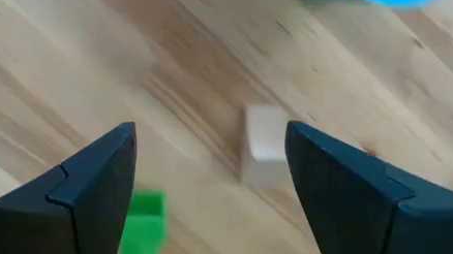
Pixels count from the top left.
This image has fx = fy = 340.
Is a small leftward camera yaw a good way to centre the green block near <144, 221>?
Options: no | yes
yes
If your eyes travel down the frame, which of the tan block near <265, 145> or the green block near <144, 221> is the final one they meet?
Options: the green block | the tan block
the green block
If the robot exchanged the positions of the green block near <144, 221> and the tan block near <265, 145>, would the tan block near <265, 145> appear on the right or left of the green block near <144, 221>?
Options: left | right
left
